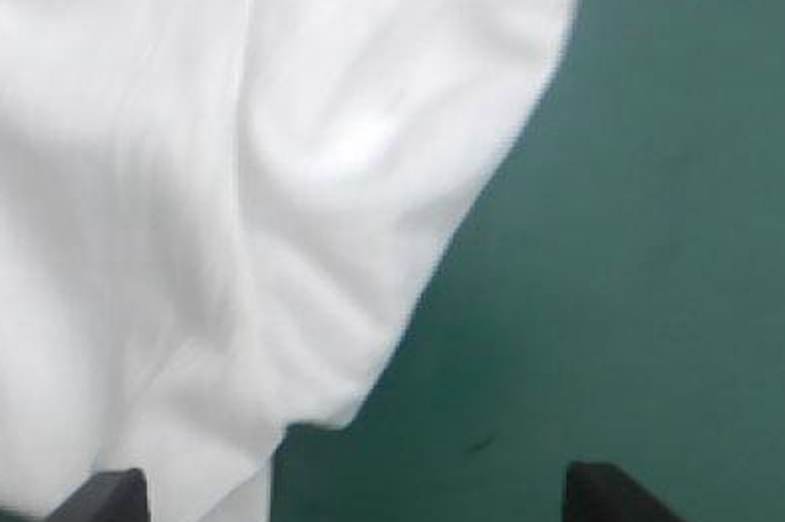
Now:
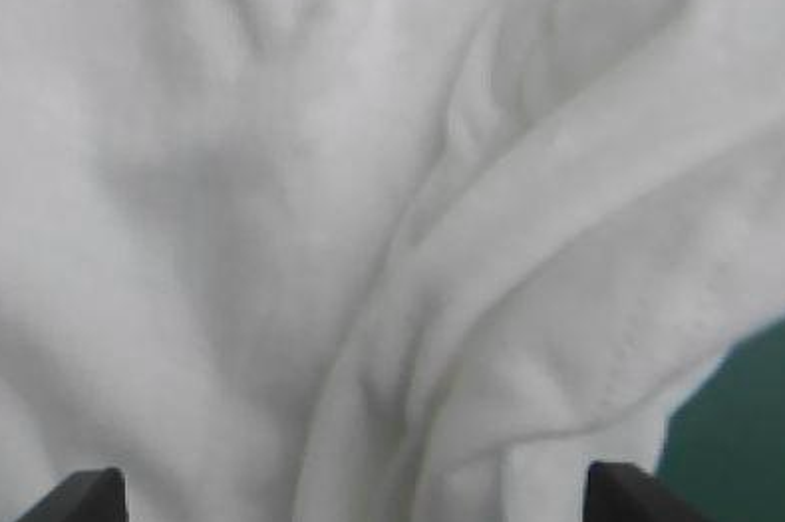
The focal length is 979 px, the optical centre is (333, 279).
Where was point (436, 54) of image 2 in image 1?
out of view
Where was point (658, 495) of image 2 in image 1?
on the gripper
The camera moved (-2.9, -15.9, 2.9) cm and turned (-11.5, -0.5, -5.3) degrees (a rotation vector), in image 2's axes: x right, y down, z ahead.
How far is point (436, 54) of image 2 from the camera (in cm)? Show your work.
In image 1: out of view, so can't triangulate
Depth ≈ 16.0 cm
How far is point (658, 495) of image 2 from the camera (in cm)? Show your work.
In image 1: it moves with the camera, so can't triangulate
Depth ≈ 10.8 cm
